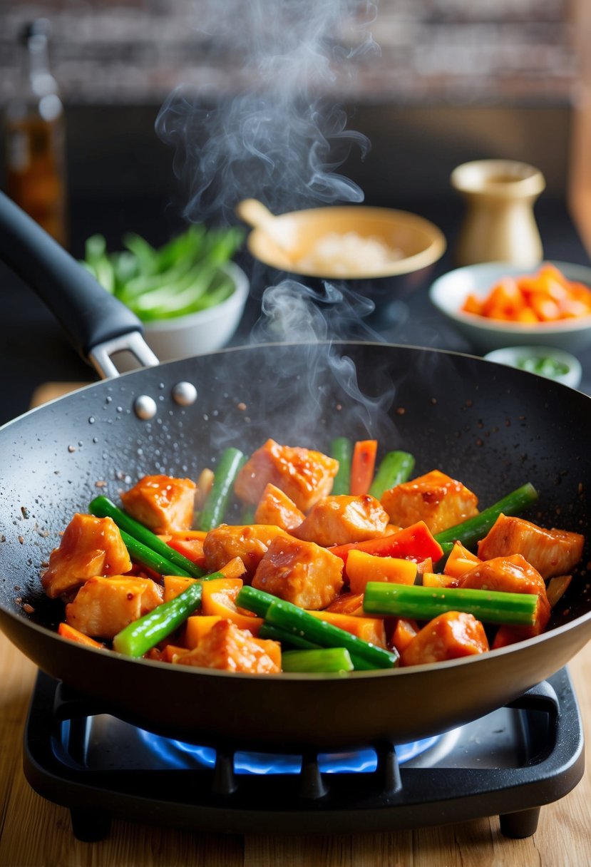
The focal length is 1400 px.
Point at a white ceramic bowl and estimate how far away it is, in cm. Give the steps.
Pixel: (200, 324)
Edge pixels: (156, 354), (248, 293)
Apparent span = √((248 - 156)² + (354 - 293)²) = 110 px
True span ≈ 7.8 cm
Distance from the camera = focal length · true span / apparent span = 1400 · 7.8 / 110 = 99.3 cm
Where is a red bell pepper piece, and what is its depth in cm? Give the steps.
Pixel: (398, 545)
Edge pixels: (329, 550), (438, 542)
Apparent span = √((438 - 329)² + (550 - 542)²) = 109 px
True span ≈ 5.5 cm
Distance from the camera = focal length · true span / apparent span = 1400 · 5.5 / 109 = 70.6 cm
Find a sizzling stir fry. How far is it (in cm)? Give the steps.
Pixel: (306, 564)
Edge pixels: (46, 568), (579, 559)
Apparent span = √((579 - 46)² + (568 - 559)²) = 533 px
True span ≈ 26.2 cm
Distance from the camera = focal length · true span / apparent span = 1400 · 26.2 / 533 = 68.8 cm
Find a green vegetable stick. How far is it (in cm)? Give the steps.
Pixel: (450, 602)
Edge pixels: (363, 597), (535, 609)
Apparent span = √((535 - 363)² + (609 - 597)²) = 172 px
True span ≈ 8.0 cm
Distance from the camera = focal length · true span / apparent span = 1400 · 8.0 / 172 = 65.1 cm
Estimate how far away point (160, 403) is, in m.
0.795
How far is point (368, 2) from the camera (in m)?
1.325
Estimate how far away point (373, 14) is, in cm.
133.0
